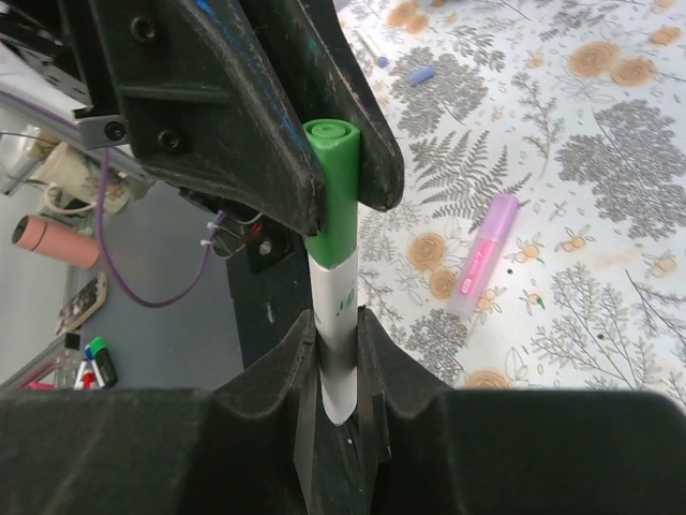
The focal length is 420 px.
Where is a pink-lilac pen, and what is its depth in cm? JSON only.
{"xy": [486, 249], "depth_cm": 36.9}
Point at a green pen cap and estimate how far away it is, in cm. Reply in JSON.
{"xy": [333, 193], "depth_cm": 8.7}
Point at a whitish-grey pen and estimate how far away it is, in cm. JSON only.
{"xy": [337, 322], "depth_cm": 11.4}
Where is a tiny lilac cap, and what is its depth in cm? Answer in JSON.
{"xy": [421, 74], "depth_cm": 50.4}
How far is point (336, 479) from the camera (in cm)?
38.9
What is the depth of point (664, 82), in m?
0.350
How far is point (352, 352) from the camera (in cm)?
12.6
